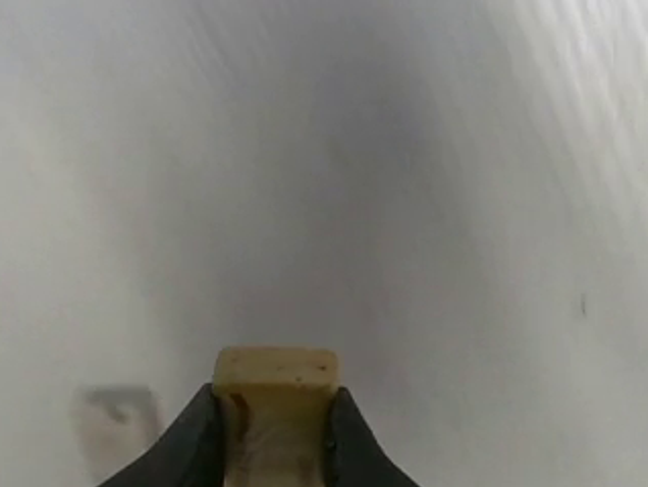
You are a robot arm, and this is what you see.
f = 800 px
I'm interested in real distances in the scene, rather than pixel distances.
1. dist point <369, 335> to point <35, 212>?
3.6 inches
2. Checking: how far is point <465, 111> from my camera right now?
7.1 inches
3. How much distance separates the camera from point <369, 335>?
8.0 inches
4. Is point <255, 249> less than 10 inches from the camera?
yep
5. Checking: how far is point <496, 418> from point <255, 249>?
3.0 inches
